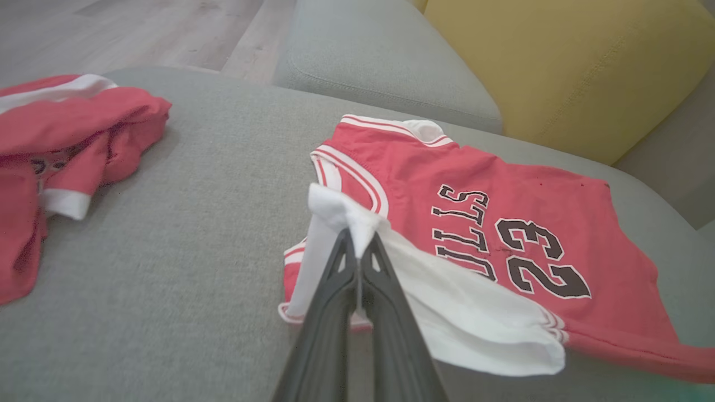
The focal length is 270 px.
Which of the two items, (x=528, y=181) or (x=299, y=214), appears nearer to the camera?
(x=299, y=214)

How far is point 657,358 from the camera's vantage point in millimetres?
225

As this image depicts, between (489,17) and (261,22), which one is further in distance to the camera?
(261,22)

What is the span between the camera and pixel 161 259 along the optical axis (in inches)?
7.71

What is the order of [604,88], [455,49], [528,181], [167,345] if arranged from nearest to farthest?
[167,345]
[528,181]
[604,88]
[455,49]

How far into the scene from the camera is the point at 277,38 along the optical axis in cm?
149.9

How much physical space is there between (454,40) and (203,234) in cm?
116.7

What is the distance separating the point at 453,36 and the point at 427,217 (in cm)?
106.1

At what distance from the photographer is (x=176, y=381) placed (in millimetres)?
159

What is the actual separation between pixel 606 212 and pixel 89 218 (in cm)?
56.6

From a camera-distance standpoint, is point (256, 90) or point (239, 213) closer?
point (239, 213)

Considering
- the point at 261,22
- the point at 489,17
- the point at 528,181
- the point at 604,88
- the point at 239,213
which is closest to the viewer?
the point at 239,213

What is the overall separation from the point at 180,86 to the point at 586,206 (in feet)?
1.84

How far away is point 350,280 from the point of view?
0.257 ft

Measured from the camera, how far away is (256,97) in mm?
369

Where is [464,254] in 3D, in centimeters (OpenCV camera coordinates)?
(10.3, 4.0, 26.4)

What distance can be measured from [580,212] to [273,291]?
38.7 cm

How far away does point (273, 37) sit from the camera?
149.7 cm

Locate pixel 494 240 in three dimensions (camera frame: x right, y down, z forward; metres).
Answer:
(0.144, 0.028, 0.285)

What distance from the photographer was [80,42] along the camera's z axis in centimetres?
99.4

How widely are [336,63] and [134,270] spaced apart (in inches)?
21.15

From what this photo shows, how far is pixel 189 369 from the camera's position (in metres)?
0.16

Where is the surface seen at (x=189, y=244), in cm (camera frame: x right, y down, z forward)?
(-13.0, 2.4, 20.8)
